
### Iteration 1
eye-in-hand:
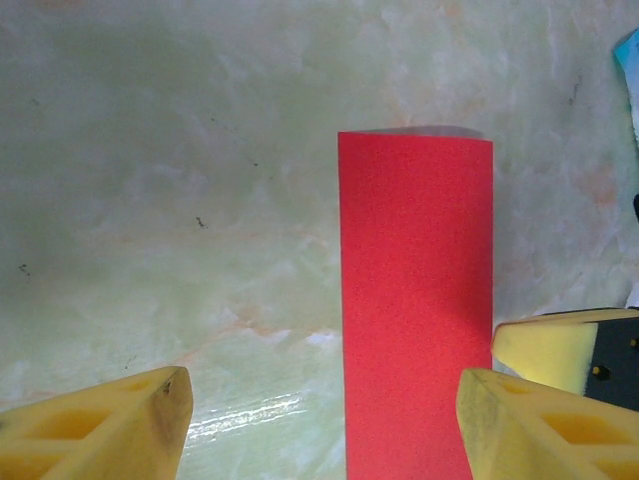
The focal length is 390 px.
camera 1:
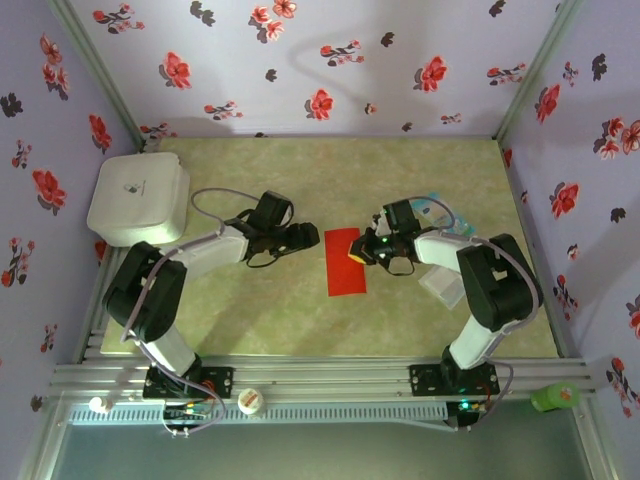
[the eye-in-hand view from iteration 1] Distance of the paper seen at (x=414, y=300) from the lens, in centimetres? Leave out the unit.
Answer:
20.0

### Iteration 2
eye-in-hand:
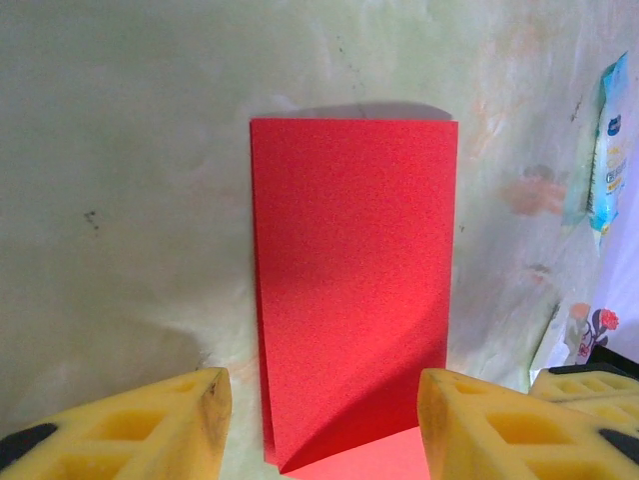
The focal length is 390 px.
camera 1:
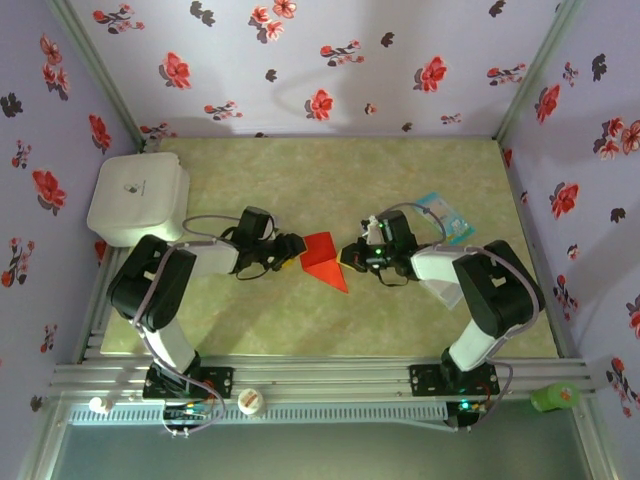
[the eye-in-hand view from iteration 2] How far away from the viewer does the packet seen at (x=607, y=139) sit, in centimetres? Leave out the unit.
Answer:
34.3
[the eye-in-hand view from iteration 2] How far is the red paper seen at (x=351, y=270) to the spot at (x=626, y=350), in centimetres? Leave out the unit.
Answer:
66.6
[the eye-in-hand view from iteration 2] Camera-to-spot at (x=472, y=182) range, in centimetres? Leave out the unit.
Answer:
18.3
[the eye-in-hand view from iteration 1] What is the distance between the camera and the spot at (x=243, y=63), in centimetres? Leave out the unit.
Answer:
14.3
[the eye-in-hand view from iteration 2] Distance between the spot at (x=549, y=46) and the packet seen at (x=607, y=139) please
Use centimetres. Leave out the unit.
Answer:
18.0
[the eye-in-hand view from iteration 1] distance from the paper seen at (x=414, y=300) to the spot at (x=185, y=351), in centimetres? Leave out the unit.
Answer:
11.4
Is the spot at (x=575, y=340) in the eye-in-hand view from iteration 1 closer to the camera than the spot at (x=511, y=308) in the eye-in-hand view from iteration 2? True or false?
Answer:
True
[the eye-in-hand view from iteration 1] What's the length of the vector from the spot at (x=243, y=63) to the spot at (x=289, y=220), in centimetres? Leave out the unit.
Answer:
6.1
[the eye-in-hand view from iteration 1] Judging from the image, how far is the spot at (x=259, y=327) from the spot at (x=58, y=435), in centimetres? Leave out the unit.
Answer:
8.7
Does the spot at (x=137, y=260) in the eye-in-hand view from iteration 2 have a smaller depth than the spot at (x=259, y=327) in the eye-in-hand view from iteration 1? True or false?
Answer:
True
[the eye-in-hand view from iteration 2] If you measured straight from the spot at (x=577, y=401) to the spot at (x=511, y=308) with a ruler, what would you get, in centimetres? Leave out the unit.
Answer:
12.6
